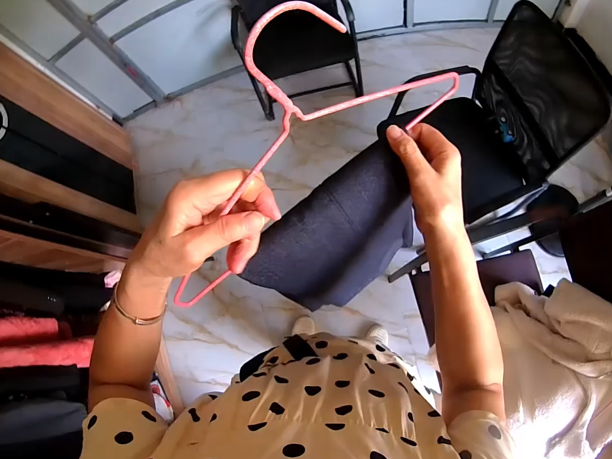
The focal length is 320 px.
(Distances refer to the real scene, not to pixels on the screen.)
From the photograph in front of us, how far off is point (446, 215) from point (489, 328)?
5.74 inches

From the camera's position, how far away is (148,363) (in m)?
0.31

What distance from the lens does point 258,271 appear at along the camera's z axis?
13.55 inches

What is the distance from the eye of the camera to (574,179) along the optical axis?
4.386ft

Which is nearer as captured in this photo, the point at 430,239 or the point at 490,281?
the point at 430,239

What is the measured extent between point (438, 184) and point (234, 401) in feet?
0.97

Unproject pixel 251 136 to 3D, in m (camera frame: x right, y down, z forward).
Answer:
(-0.304, -0.518, 1.723)

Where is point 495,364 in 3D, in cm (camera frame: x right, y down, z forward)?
(22.8, 15.8, 31.2)

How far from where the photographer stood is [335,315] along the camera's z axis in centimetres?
134.7

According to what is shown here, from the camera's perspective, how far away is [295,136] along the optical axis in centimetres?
161.2

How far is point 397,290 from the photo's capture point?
53.93 inches

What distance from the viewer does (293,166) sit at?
5.376 feet

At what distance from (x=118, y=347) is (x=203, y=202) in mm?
189

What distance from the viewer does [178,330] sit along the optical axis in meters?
1.54

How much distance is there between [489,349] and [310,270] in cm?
24.4

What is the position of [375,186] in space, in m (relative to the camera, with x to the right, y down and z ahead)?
(0.072, -0.046, 0.332)

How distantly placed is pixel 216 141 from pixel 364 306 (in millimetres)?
1214

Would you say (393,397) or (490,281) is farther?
(490,281)

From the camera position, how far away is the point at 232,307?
150.6 centimetres

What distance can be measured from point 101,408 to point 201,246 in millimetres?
214
